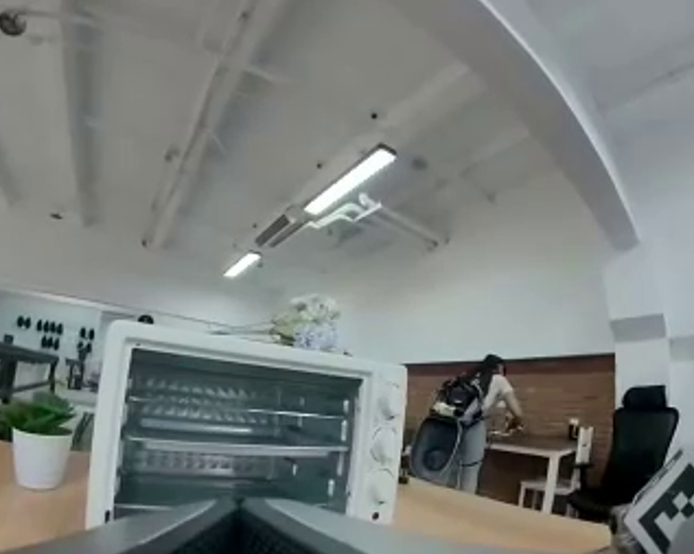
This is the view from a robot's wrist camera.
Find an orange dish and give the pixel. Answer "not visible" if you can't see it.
not visible
Could you estimate how much farther the surface at (305, 119) is from the camera than the oven @ (235, 428)? Roughly is fine. Tell me briefly. Answer "not visible" if you can't see it.
Something like 10 feet.
